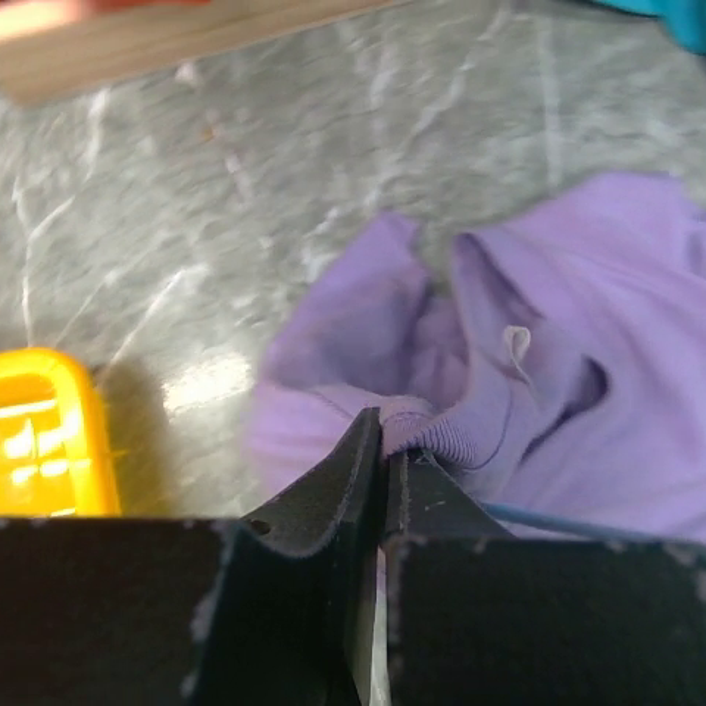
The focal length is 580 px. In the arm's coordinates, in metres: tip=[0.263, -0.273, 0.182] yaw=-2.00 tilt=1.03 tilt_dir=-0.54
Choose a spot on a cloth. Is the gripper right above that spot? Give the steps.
Cloth: at (637, 361)
Spot straight below the gripper: (347, 431)
Error right in the picture ≈ 0.137 m
Error up in the picture ≈ 0.036 m
Picture right, in the arm's axes = (cos(yaw), sin(yaw)) = (cos(-2.00), sin(-2.00)) = (-0.416, -0.909)
Picture up, in the arm's axes = (-sin(yaw), cos(yaw)) = (0.909, -0.416)
Move = error right × picture right + error up × picture up = 0.137 × (-0.416, -0.909) + 0.036 × (0.909, -0.416) = (-0.024, -0.140) m
New position = tip + move = (0.263, -0.273) + (-0.024, -0.140) = (0.239, -0.413) m
Length of the move = √((-0.024)² + (-0.140)²) = 0.142 m
Lined up (within 0.02 m)? 0.142 ≥ 0.02, so no
